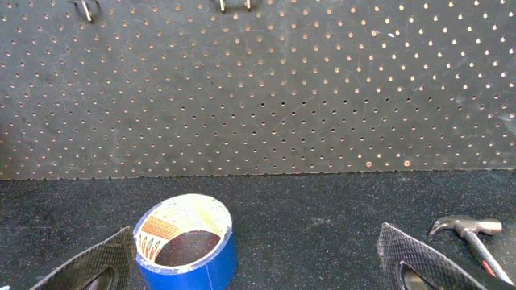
Relative to where the gripper currently aims, the blue tape roll lies 42 millimeters left and 119 millimeters down.
In the left-right direction, the hammer is displaced from the claw by 207 millimeters right.
Looking down the gripper's axis, the fingertips are behind the blue tape roll by 66 millimeters.
Looking down the gripper's axis, the fingertips are behind the hammer by 124 millimeters.
